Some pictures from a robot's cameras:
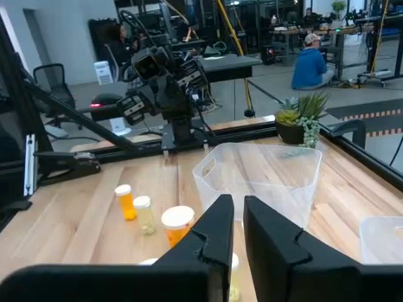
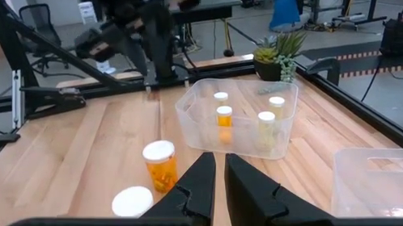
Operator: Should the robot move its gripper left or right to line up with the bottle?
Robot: Right
